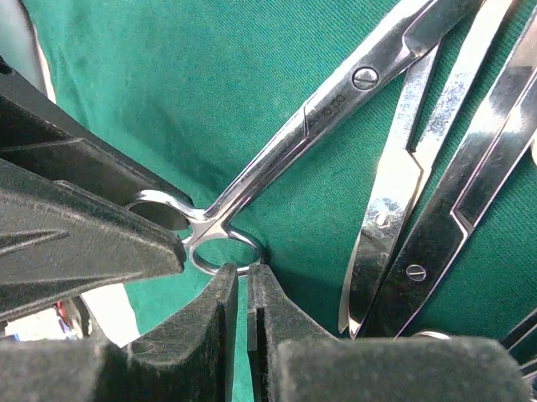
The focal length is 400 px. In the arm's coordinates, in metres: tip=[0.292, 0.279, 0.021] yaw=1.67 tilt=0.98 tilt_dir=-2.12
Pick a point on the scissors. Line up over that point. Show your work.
Scissors: pixel (434, 6)
Where the gripper would land: (255, 266)
Offset right in the picture ≈ 0.062 m
Offset up in the picture ≈ 0.083 m
Picture right, in the arm's axes = (cos(yaw), sin(yaw)) = (cos(1.67), sin(1.67)) = (-0.099, 0.995)
Picture up, in the arm's axes = (-sin(yaw), cos(yaw)) = (-0.995, -0.099)
Move = offset right × picture right + offset up × picture up = 0.062 × (-0.099, 0.995) + 0.083 × (-0.995, -0.099) = (-0.089, 0.053) m
New position = tip + move = (0.292, 0.279) + (-0.089, 0.053) = (0.203, 0.332) m
Length of the move = √((-0.089)² + 0.053²) = 0.104 m
Lined up before moving (within 0.02 m)? 0.104 ≥ 0.02, so no
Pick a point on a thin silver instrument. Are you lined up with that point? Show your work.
Thin silver instrument: pixel (403, 173)
Where the gripper would land: (255, 266)
Offset right in the picture ≈ 0.058 m
Offset up in the picture ≈ 0.047 m
Picture right, in the arm's axes = (cos(yaw), sin(yaw)) = (cos(1.67), sin(1.67)) = (-0.099, 0.995)
Picture up, in the arm's axes = (-sin(yaw), cos(yaw)) = (-0.995, -0.099)
Move = offset right × picture right + offset up × picture up = 0.058 × (-0.099, 0.995) + 0.047 × (-0.995, -0.099) = (-0.053, 0.053) m
New position = tip + move = (0.292, 0.279) + (-0.053, 0.053) = (0.239, 0.332) m
Length of the move = √((-0.053)² + 0.053²) = 0.075 m
Lined up (within 0.02 m)? 0.075 ≥ 0.02, so no
